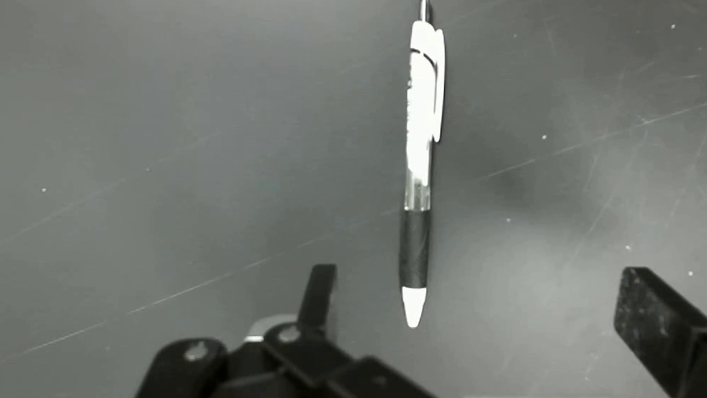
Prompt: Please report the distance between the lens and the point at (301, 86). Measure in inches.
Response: 9.1

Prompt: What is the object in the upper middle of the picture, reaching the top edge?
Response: It is a pen with a light barrel, a clip and a dark grip.

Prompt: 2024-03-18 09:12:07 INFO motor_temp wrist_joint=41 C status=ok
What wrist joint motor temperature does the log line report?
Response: The log line reports a wrist joint motor temperature of 41 C.

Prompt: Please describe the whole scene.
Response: A pen with a pale tip and a dark grip lies on a worn grey surface, with its tip pointing toward the bottom of the picture. Dark gripper parts show along the bottom and at the right edge.

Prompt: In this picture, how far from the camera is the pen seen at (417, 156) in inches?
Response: 8.8

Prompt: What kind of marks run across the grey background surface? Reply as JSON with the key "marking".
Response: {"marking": "thin light scratches"}

